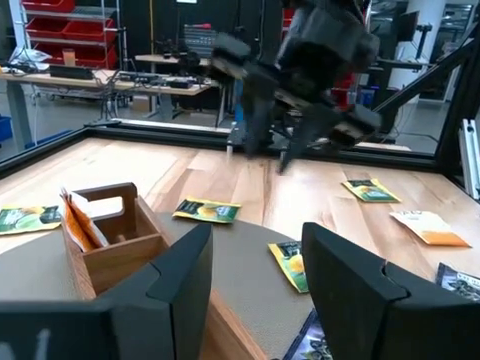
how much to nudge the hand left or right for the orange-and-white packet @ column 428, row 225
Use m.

Right: 0.252 m

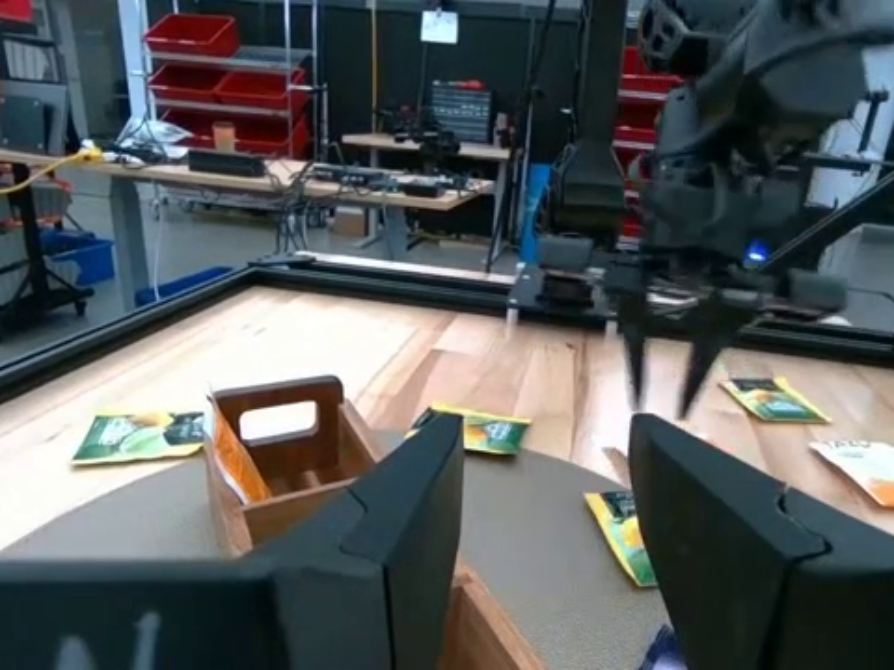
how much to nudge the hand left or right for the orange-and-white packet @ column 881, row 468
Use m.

Right: 0.259 m

